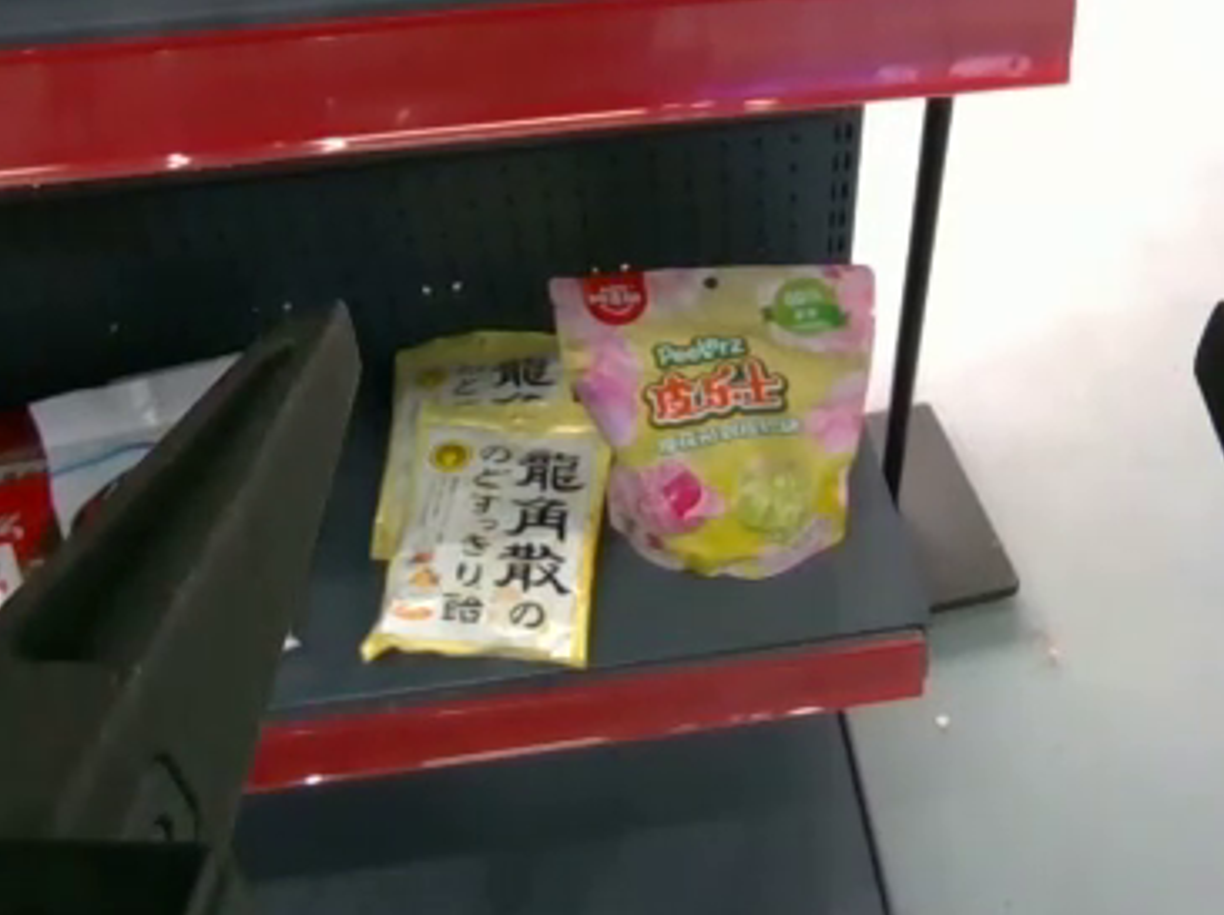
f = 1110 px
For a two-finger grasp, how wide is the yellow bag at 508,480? Close to 4.7 inches.
